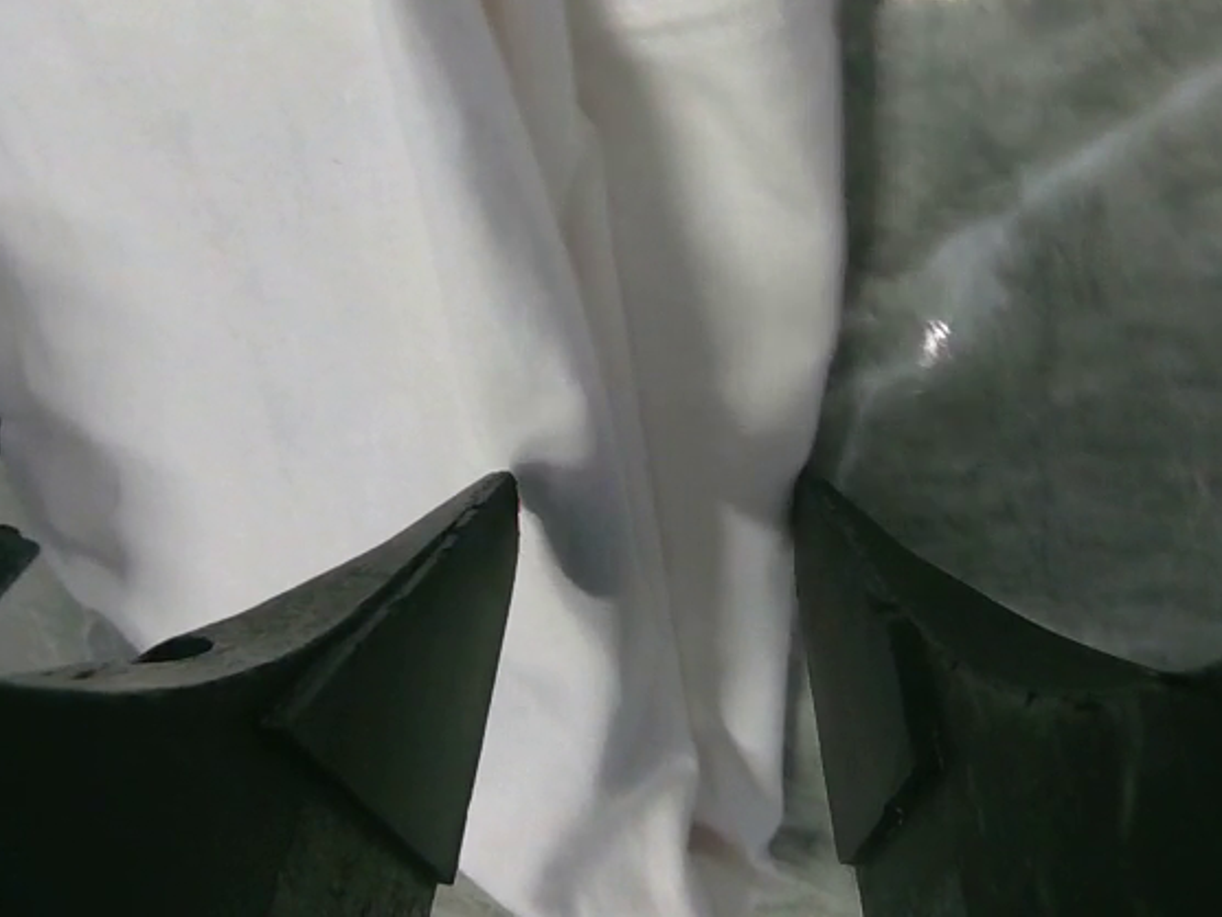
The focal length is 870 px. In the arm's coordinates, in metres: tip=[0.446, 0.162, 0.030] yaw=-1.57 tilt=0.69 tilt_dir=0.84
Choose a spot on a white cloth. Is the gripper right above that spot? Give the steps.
White cloth: pixel (323, 253)
Going straight down, the gripper lands at: (662, 485)
Error right in the picture ≈ -0.074 m
Error up in the picture ≈ 0.033 m
Picture right, in the arm's axes = (cos(yaw), sin(yaw)) = (cos(-1.57), sin(-1.57)) = (0.001, -1.000)
Picture up, in the arm's axes = (-sin(yaw), cos(yaw)) = (1.000, 0.001)
Move = error right * picture right + error up * picture up = -0.074 * (0.001, -1.000) + 0.033 * (1.000, 0.001) = (0.033, 0.074) m
Goal = tip + move = (0.446, 0.162) + (0.033, 0.074) = (0.479, 0.236) m
Length of the move = sqrt(0.033^2 + 0.074^2) = 0.081 m
Lined up (within 0.02 m)? 0.081 >= 0.02, so no
